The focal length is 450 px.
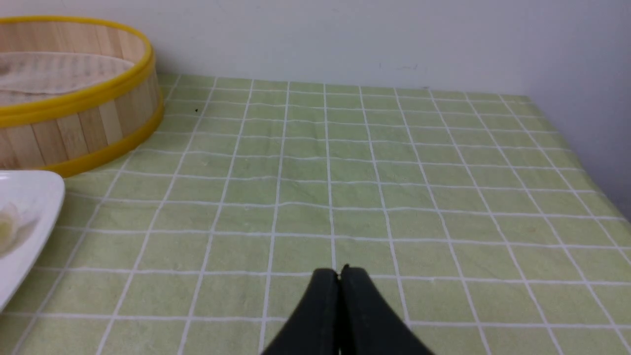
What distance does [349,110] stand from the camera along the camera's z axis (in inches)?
21.56

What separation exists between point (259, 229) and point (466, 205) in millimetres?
185

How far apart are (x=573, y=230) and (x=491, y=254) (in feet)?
0.284

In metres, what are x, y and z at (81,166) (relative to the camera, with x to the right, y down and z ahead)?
(-0.222, -0.018, 0.411)

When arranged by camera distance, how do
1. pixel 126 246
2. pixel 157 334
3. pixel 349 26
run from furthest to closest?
pixel 349 26, pixel 126 246, pixel 157 334

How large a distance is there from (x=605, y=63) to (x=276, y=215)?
484 mm

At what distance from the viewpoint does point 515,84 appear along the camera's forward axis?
0.604 metres

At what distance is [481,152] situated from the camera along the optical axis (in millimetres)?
480

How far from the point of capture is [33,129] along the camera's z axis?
370mm

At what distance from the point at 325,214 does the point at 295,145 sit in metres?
0.118

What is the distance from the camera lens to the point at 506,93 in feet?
2.006

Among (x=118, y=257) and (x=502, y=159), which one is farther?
(x=502, y=159)

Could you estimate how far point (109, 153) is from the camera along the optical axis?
42.7 cm

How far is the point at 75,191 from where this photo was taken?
395 millimetres

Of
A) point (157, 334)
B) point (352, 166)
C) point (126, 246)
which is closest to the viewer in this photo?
point (157, 334)

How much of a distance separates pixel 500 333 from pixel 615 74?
0.460 meters

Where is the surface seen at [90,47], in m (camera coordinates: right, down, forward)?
(-0.289, -0.171, 0.554)

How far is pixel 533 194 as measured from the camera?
42.2 centimetres

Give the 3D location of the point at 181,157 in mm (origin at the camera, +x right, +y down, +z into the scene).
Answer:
(-143, -29, 446)

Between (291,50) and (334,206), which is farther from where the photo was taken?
(291,50)

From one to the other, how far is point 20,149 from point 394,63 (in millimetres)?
430

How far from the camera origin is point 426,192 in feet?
1.369
